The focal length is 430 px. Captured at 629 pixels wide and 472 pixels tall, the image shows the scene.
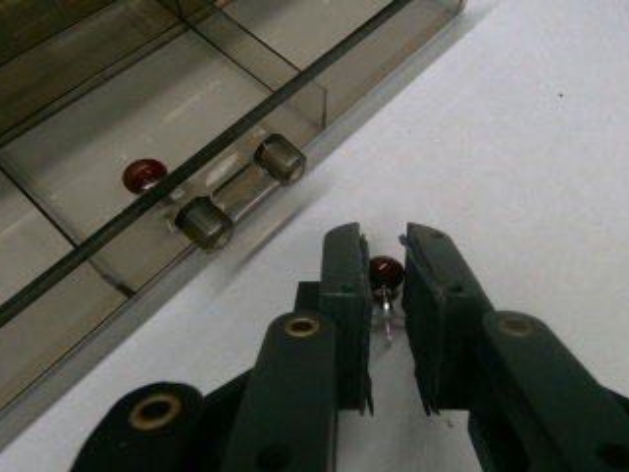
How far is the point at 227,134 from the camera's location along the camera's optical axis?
0.10m

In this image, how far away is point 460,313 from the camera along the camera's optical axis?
0.227ft

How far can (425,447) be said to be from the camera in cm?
9.7

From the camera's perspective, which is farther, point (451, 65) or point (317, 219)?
point (451, 65)

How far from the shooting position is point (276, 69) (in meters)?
0.14

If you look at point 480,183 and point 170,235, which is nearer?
point 170,235

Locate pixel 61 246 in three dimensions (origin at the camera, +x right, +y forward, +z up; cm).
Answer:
(-6.7, 11.7, -0.3)

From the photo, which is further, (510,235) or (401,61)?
(401,61)

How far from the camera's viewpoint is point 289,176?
10.8 cm

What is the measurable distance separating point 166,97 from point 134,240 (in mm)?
63

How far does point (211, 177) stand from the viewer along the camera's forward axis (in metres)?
0.10

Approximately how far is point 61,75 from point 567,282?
162 millimetres

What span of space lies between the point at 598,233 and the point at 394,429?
3.23 inches

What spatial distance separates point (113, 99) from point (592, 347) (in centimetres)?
15.6

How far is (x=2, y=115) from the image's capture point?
0.424ft

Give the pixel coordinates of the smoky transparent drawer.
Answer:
(168, 126)

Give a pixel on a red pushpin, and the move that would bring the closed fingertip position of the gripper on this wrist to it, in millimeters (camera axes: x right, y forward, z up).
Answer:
(386,272), offset (-1, -22, 0)

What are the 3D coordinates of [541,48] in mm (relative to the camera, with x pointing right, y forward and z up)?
(83, 151, 69)

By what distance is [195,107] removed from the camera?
13.6 cm
